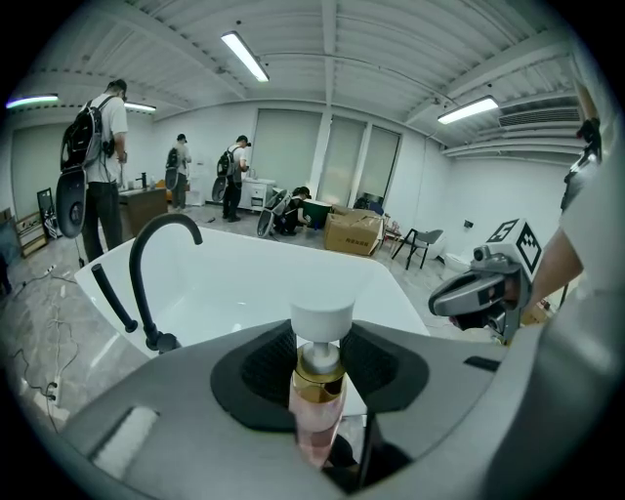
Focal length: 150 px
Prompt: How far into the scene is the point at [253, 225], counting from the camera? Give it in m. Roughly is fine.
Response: Around 2.7 meters

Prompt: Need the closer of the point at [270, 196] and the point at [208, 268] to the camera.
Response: The point at [208, 268]

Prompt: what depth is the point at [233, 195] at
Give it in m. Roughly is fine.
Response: Around 2.5 meters

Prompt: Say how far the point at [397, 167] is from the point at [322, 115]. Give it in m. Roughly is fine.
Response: Around 2.1 meters

